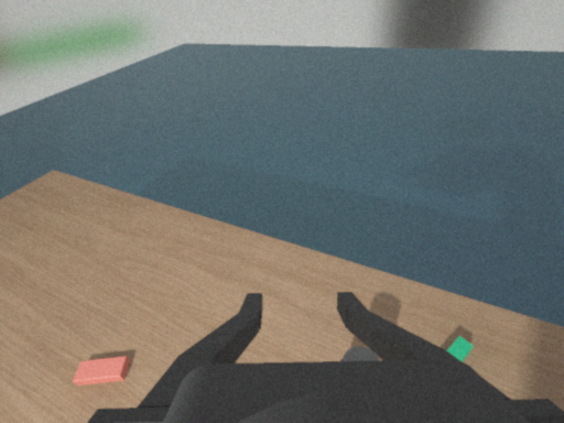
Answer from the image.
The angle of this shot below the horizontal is 40 deg.
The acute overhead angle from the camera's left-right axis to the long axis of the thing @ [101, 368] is 4 deg.
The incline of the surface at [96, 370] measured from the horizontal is 0 deg.
